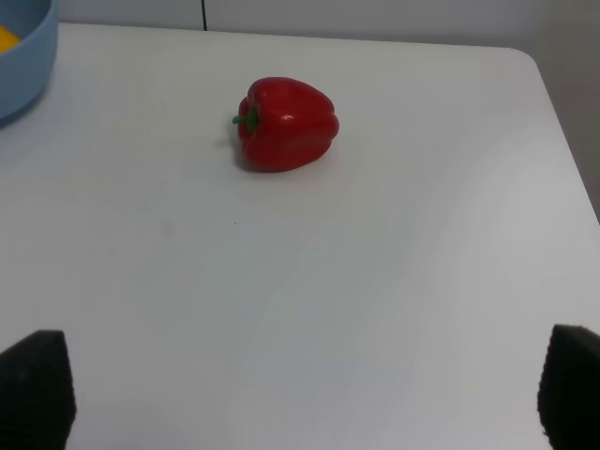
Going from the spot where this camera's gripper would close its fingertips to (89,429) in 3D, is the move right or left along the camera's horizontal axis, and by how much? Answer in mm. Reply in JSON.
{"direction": "left", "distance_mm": 142}

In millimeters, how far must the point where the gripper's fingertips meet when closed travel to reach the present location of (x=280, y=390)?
291

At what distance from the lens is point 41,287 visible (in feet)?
1.458

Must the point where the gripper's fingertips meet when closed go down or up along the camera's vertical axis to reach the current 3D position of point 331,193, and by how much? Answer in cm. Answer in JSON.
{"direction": "up", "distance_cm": 6.3}

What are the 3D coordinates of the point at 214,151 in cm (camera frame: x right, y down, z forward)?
(-8.1, -7.5, 55.2)

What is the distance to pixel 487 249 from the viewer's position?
0.487 meters

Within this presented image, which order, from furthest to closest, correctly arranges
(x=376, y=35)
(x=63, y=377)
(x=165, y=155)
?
(x=376, y=35)
(x=165, y=155)
(x=63, y=377)

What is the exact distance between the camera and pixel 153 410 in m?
0.386

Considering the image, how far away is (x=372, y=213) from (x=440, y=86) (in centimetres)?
21.2

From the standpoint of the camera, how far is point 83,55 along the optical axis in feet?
2.105

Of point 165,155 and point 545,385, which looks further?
point 165,155

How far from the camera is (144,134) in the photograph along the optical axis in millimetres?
562

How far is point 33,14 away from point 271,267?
0.364 metres

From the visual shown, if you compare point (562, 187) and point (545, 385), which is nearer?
point (545, 385)

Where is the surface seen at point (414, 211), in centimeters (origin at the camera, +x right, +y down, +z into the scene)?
(10.6, -1.6, 51.3)

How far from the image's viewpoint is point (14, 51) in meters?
0.476

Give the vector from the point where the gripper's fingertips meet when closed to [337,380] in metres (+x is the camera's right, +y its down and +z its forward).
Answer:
(0.024, 0.078, 0.285)

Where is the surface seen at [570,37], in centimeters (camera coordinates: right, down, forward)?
(33.5, -23.4, 69.9)

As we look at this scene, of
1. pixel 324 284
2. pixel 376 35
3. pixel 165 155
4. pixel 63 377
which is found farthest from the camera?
pixel 376 35

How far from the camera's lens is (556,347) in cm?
11.7

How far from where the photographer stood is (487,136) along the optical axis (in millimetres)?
583

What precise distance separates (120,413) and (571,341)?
338 millimetres

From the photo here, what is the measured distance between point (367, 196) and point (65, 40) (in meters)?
0.405

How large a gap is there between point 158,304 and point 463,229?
268 millimetres

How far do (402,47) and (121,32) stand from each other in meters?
0.335

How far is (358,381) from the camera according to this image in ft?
1.328
